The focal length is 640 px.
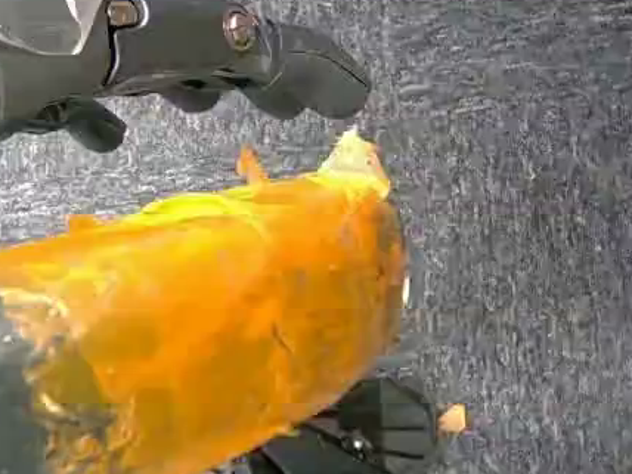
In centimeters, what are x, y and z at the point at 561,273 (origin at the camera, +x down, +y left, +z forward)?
(3.6, -22.9, 64.5)

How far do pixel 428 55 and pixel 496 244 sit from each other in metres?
0.205

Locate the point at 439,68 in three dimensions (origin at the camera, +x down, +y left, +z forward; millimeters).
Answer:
(-171, -121, 681)

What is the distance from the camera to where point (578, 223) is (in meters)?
0.645

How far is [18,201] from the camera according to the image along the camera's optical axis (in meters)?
0.768

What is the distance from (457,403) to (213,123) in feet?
1.309

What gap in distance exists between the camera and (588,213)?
0.645 meters

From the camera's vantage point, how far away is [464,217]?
2.183 ft

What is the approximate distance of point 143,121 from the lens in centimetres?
74.2

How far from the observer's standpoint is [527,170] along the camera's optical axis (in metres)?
0.658

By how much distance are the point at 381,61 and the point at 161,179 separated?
27.7cm

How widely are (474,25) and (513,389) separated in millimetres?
363

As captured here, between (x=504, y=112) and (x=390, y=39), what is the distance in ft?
0.457

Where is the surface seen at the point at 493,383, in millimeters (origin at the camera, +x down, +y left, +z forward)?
(144, -170, 648)

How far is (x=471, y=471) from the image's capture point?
64.5cm

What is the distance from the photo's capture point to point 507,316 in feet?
2.135

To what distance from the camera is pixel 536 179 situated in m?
0.656

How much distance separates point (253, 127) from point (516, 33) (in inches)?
11.02
